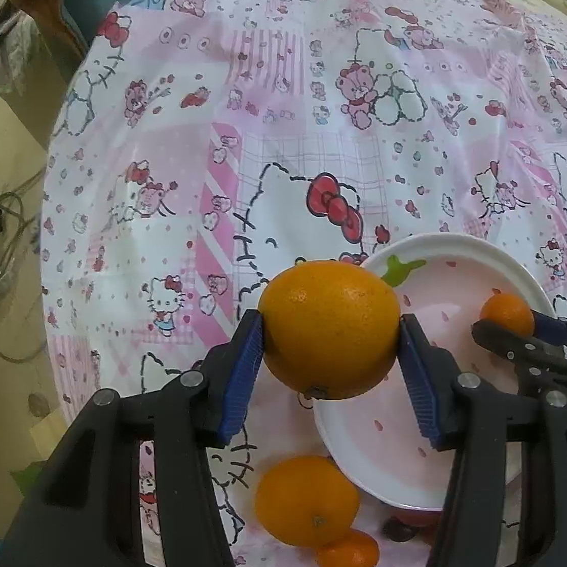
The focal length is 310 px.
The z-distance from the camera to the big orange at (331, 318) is 10.3 cm.
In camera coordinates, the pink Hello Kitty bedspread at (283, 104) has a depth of 26.4 cm.
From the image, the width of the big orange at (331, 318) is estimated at 4.9 cm.
